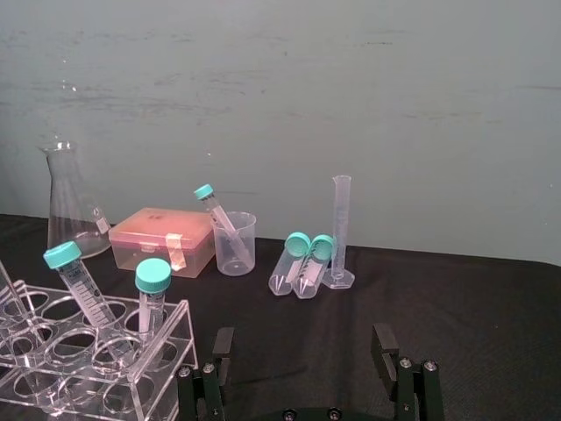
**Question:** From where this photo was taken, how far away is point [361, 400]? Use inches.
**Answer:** 10.9 inches.

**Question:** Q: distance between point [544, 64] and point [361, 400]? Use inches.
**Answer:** 25.2 inches.

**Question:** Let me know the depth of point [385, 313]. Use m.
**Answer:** 0.375 metres.

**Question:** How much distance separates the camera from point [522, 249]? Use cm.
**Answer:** 71.6 centimetres.

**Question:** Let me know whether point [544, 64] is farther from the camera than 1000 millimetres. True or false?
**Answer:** False.

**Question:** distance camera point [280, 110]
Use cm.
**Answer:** 71.4 centimetres.

